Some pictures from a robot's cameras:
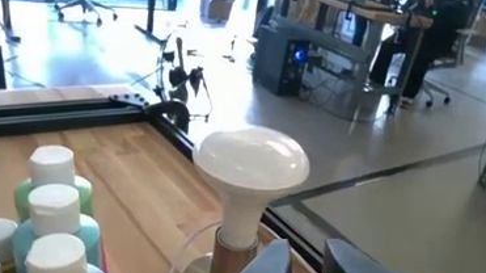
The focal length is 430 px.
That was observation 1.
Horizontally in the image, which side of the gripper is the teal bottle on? left
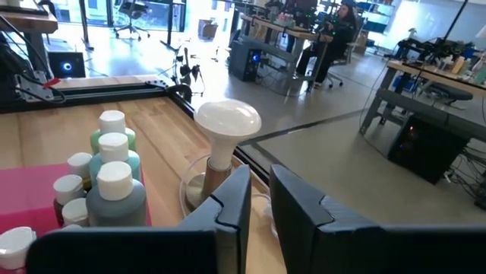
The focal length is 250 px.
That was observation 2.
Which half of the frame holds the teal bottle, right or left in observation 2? left
